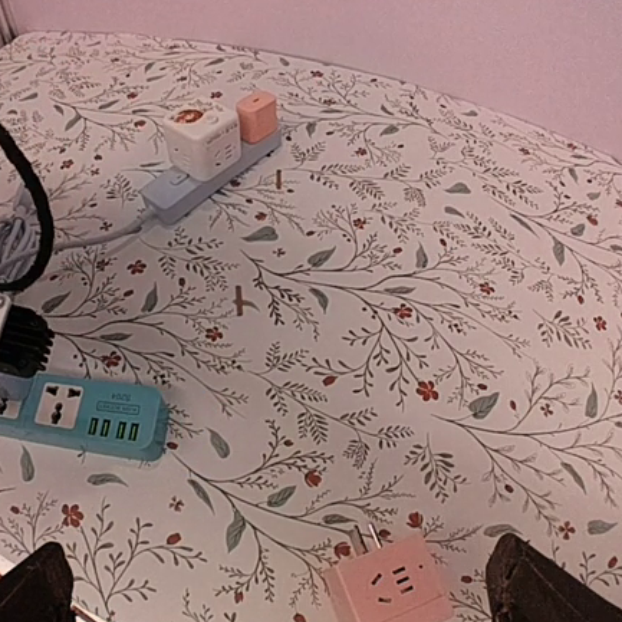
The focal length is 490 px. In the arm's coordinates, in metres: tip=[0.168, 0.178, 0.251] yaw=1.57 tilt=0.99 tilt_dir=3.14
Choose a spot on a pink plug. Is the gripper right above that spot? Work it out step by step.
Pink plug: pixel (388, 596)
Where the gripper would land: (282, 590)
Gap right in the image ≈ 0.061 m
Gap up in the image ≈ -0.009 m
Image right, in the arm's axes = (cos(yaw), sin(yaw)) = (cos(1.57), sin(1.57)) = (0.001, 1.000)
Image up, in the arm's axes = (-sin(yaw), cos(yaw)) = (-1.000, 0.001)
Move = gap right * image right + gap up * image up = 0.061 * (0.001, 1.000) + (-0.009) * (-1.000, 0.001) = (0.009, 0.061) m
New position = tip + move = (0.168, 0.178) + (0.009, 0.061) = (0.177, 0.239) m
Length of the move = sqrt(0.009^2 + 0.061^2) = 0.062 m
Lined up (within 0.02 m)? 0.062 >= 0.02, so no
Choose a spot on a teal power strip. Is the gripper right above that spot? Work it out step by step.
Teal power strip: pixel (114, 418)
Where the gripper would land: (282, 590)
Gap right in the image ≈ -0.117 m
Gap up in the image ≈ 0.116 m
Image right, in the arm's axes = (cos(yaw), sin(yaw)) = (cos(1.57), sin(1.57)) = (0.001, 1.000)
Image up, in the arm's axes = (-sin(yaw), cos(yaw)) = (-1.000, 0.001)
Move = gap right * image right + gap up * image up = -0.117 * (0.001, 1.000) + 0.116 * (-1.000, 0.001) = (-0.116, -0.117) m
New position = tip + move = (0.168, 0.178) + (-0.116, -0.117) = (0.052, 0.061) m
Length of the move = sqrt((-0.116)^2 + (-0.117)^2) = 0.165 m
Lined up (within 0.02 m)? 0.165 >= 0.02, so no
